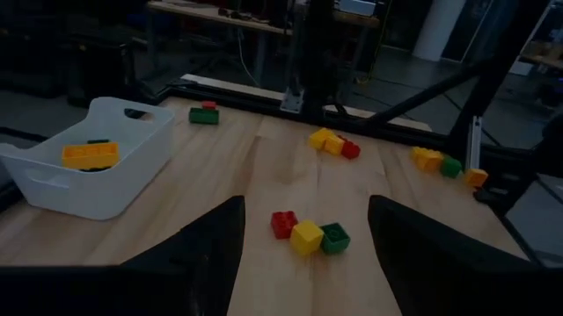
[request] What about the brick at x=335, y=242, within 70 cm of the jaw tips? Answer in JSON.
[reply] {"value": true}
